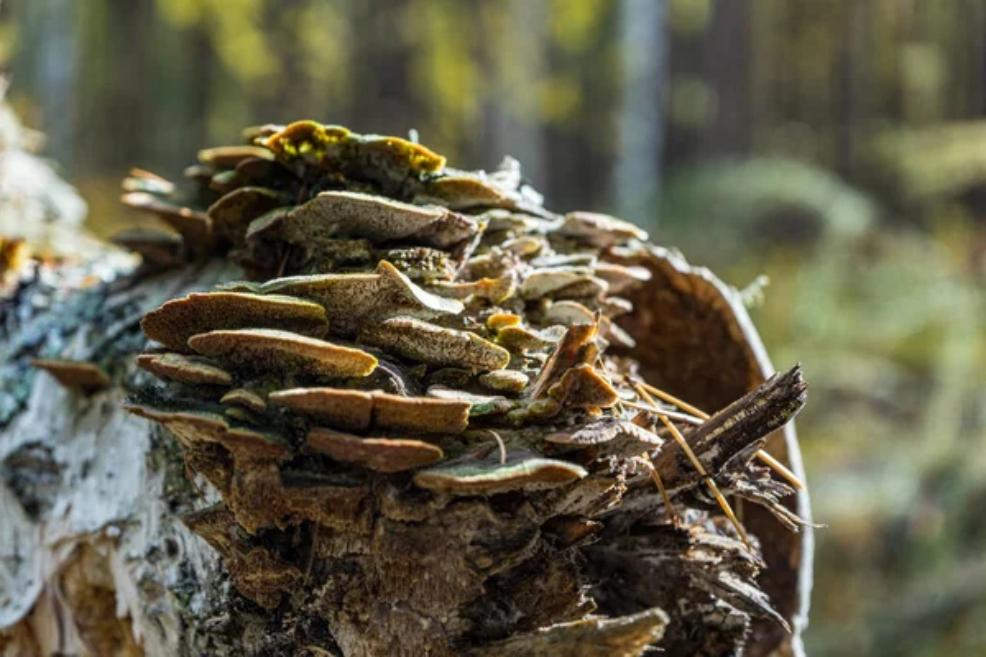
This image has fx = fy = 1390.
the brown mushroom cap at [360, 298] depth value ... 34.1 centimeters
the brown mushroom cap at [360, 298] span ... 5.8 centimeters
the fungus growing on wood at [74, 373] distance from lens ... 40.9 centimeters
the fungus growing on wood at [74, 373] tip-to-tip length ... 2.4 centimeters
